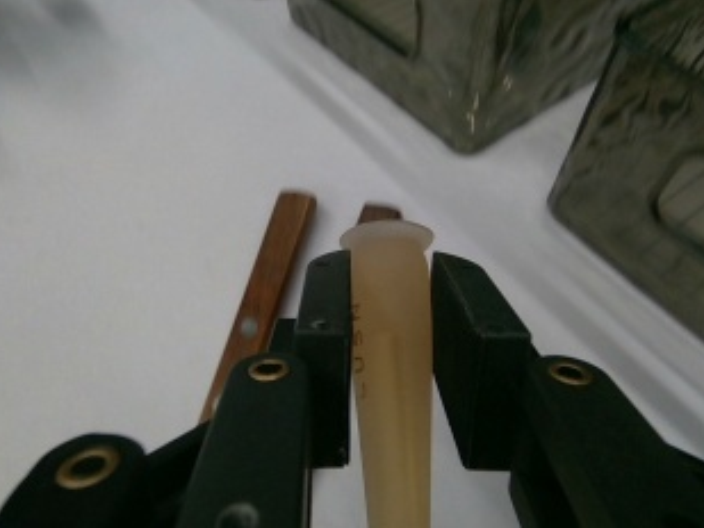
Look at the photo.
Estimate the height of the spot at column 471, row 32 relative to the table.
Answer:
Around 57 millimetres.
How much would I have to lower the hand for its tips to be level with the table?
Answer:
Around 63 millimetres.
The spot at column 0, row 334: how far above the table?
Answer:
Around 0 millimetres.
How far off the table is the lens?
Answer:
Around 161 millimetres.
